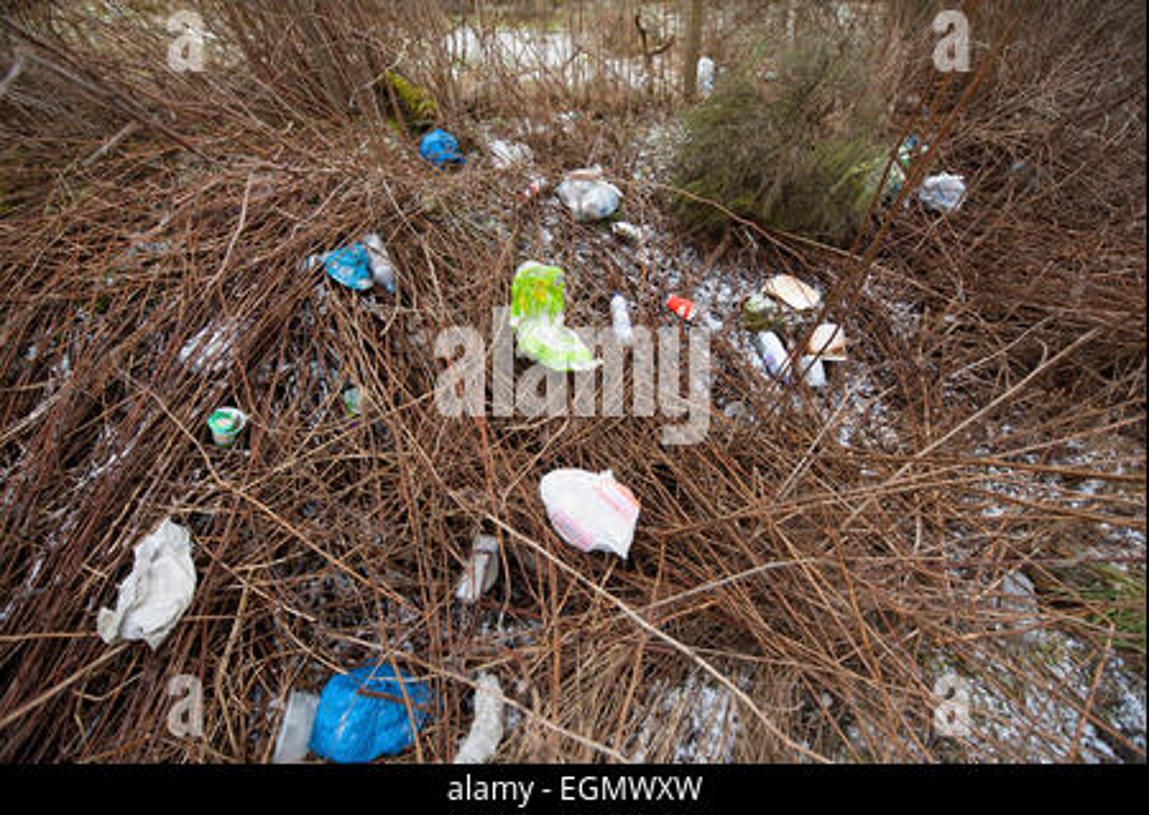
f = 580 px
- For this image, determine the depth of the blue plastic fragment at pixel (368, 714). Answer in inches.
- 46.0in.
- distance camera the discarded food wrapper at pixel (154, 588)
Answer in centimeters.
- 120.1cm.
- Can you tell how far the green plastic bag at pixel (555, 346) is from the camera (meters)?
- 1.574m.
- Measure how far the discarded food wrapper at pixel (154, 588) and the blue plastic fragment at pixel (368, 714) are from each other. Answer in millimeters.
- 513mm.
